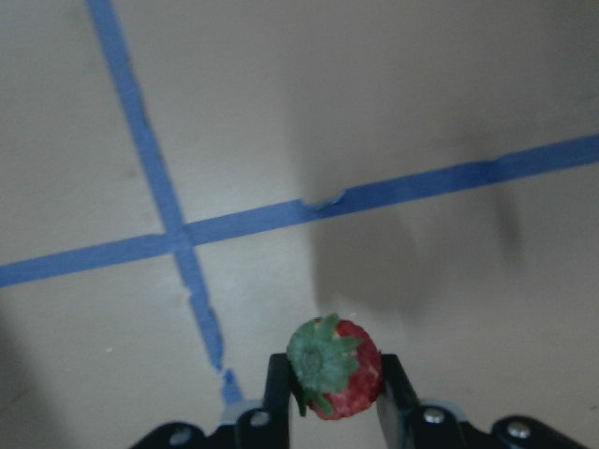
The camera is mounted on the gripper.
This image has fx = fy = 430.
Distance of the spot at pixel (503, 29) from the lens? Use a full sentence. The camera is separated from the spot at pixel (503, 29) by 0.146 meters.
Distance of the spot at pixel (8, 61) from the lens? Use a full sentence. The estimated depth of the spot at pixel (8, 61) from the camera is 0.166 meters.
If I drew a straight line from the spot at pixel (20, 205) to the spot at pixel (8, 61), how long would it be? Use a full sentence. A straight line from the spot at pixel (20, 205) to the spot at pixel (8, 61) would be 0.057 meters long.
Find the distance between the spot at pixel (510, 50) and the spot at pixel (177, 111). Use a full sentence. The straight-line distance between the spot at pixel (510, 50) and the spot at pixel (177, 111) is 0.120 meters.
How much distance separates the camera from the spot at pixel (177, 111)? Use a full sentence. The spot at pixel (177, 111) appears at a camera distance of 0.165 meters.
which is nearer, the spot at pixel (510, 50) or the spot at pixel (469, 393)
Use a full sentence. Of the spot at pixel (510, 50) and the spot at pixel (469, 393), the camera is closer to the spot at pixel (510, 50).
If I'm looking through this camera, how far away is the spot at pixel (499, 339)? Use a full sentence. The distance from the camera to the spot at pixel (499, 339) comes out to 0.176 meters.
